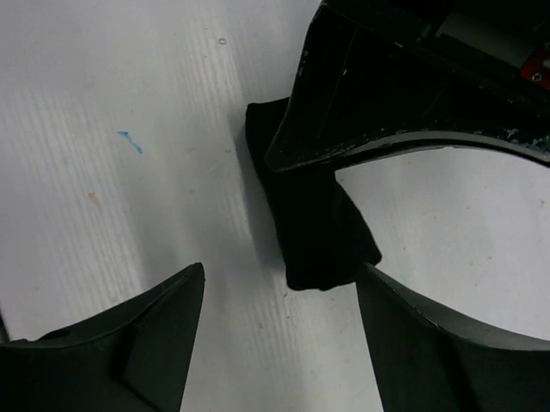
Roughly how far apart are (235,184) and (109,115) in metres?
0.079

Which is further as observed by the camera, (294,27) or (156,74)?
(294,27)

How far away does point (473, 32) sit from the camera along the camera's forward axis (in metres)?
0.099

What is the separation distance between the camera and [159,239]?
0.627 feet

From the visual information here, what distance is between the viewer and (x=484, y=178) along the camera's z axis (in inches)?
10.11

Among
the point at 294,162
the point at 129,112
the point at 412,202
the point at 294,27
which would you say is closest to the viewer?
the point at 294,162

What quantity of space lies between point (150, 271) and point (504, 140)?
0.175 metres

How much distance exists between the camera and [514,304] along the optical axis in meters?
0.266

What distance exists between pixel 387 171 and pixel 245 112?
0.104 metres

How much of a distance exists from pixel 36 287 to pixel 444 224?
0.259 m

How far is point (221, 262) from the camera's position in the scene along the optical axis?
7.91 inches

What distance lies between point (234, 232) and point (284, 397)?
4.34 inches

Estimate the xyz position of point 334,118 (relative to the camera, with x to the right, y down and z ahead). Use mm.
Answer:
(23, -41, 148)

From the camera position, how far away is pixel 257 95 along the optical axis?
207 millimetres

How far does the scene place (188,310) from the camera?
0.123 metres

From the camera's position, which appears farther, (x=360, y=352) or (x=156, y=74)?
(x=360, y=352)

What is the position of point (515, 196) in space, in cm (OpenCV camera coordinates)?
(18.6, -1.2, 26.6)

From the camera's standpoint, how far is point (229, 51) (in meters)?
0.201

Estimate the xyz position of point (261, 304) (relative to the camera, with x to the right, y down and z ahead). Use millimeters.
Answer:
(-12, 57, 208)

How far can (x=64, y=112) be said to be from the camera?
17.7cm

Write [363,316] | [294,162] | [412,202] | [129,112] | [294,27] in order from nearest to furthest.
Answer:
[363,316]
[294,162]
[129,112]
[294,27]
[412,202]

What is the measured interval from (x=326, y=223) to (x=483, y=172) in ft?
0.507

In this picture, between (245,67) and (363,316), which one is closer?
(363,316)
